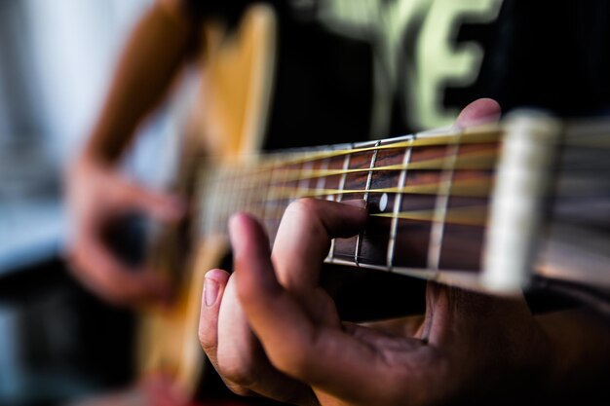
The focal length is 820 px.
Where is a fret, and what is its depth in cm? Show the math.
Pixel: (441, 207)
Opposite edges: (431, 269), (453, 143)
Size in pixels = sqrt((453 - 431)^2 + (269 - 143)^2) = 128 px
True size: about 4.3 cm
Distance = focal length * true size / size in pixels = 820 * 4.3 / 128 = 27.5 cm
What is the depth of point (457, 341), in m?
0.283
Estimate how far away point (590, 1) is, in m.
0.398
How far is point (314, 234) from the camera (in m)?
0.289
